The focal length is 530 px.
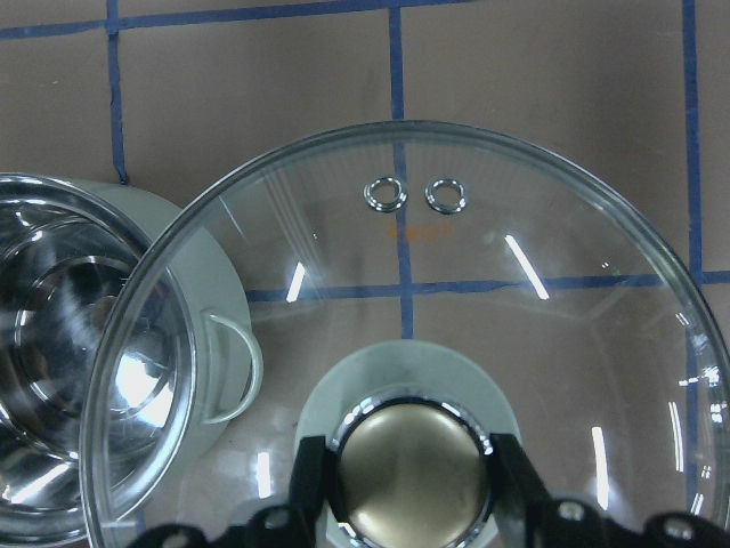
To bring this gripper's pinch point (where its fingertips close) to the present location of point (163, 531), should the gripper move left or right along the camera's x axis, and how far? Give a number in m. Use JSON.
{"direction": "left", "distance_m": 0.052}

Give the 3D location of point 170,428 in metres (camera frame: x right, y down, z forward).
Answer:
(-0.123, 0.096, 0.331)

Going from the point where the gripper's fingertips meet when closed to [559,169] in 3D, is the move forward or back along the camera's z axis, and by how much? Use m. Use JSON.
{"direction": "forward", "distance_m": 0.055}

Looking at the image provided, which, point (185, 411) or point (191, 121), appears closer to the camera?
point (185, 411)

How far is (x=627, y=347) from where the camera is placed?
0.434 m

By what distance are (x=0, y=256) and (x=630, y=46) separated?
1.722 ft

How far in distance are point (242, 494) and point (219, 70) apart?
341mm

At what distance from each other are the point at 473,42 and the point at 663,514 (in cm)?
40.7

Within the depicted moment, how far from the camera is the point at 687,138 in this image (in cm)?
42.7

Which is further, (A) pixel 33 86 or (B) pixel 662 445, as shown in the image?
(A) pixel 33 86

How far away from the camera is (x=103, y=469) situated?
20.8cm

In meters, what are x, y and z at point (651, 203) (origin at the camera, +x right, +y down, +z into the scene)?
(0.231, -0.057, 0.431)

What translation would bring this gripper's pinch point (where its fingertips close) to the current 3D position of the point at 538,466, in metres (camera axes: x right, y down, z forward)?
(0.132, 0.104, 0.285)

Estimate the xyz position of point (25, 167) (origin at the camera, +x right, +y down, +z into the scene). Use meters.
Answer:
(-0.302, -0.094, 0.467)

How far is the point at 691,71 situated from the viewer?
42.4 centimetres

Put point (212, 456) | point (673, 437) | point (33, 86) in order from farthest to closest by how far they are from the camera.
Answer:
point (33, 86), point (673, 437), point (212, 456)

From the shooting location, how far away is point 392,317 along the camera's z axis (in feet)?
1.475

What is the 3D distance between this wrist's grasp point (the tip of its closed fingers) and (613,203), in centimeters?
13.2

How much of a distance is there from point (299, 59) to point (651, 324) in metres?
0.363

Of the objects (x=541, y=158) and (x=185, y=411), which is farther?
(x=185, y=411)

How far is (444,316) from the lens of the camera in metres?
0.447

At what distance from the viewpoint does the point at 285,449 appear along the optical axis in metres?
0.454

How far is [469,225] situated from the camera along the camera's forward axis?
1.441ft

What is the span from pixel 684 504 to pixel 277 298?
37.3cm

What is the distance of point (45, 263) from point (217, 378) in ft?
0.614

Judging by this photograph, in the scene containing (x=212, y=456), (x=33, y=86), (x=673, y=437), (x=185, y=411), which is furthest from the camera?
(x=33, y=86)

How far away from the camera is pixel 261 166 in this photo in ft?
0.730
